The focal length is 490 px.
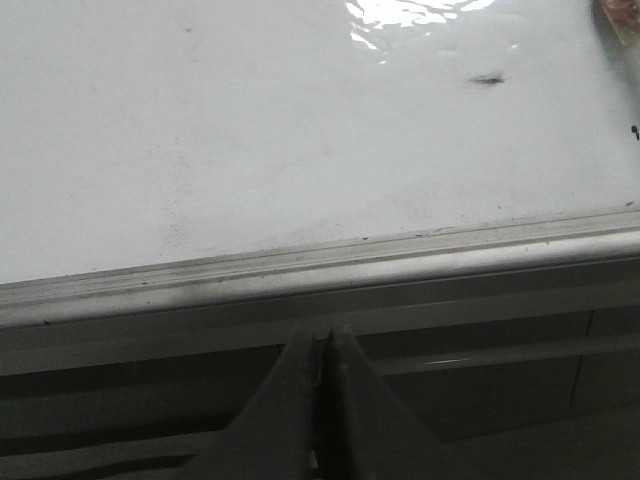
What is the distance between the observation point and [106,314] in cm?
20.9

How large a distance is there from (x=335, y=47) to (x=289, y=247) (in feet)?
0.285

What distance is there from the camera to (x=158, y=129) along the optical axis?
213mm

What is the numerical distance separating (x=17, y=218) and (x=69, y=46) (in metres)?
0.078

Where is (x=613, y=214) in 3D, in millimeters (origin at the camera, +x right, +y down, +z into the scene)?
(115, -2, 196)

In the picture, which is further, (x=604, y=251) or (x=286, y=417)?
(x=604, y=251)

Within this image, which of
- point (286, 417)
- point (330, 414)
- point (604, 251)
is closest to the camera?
point (286, 417)

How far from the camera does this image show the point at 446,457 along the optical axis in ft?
0.218

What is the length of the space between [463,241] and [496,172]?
3.1 centimetres

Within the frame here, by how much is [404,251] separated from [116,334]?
4.84 inches

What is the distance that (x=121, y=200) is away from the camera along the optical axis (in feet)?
0.699

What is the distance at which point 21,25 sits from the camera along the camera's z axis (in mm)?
219

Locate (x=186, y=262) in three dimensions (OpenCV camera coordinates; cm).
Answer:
(-5.7, 1.8, 20.9)

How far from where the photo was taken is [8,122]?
0.218 metres

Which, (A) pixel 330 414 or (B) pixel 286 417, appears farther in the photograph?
(A) pixel 330 414

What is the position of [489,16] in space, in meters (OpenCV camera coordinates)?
(0.070, -0.084, 0.205)

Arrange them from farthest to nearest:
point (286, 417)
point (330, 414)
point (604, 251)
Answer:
1. point (604, 251)
2. point (330, 414)
3. point (286, 417)

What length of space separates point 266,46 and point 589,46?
0.132 meters

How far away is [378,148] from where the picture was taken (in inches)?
8.09

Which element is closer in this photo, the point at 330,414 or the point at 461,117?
the point at 330,414

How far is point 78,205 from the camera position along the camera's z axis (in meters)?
0.214

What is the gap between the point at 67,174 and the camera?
21.5cm

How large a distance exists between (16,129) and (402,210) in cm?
17.1
